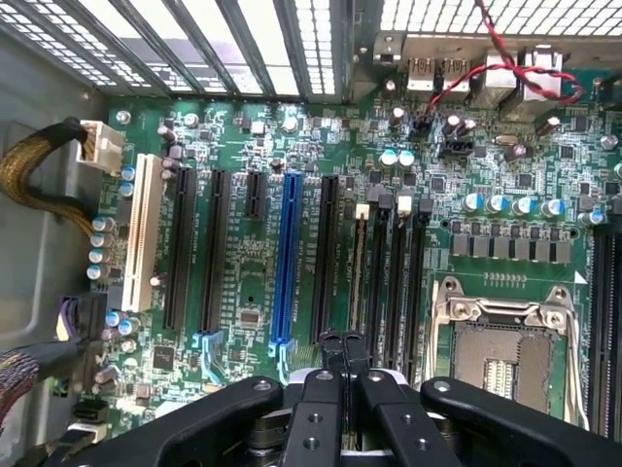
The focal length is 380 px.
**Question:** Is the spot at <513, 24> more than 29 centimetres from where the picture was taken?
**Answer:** No.

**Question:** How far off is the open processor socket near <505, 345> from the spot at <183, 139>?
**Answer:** Approx. 21.0 centimetres.

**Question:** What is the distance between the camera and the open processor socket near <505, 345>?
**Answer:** Approx. 19.7 centimetres.

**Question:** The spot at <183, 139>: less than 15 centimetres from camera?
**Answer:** No.

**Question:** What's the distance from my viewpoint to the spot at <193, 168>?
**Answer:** Approx. 21.6 centimetres.

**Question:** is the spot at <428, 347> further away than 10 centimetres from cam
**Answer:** Yes.

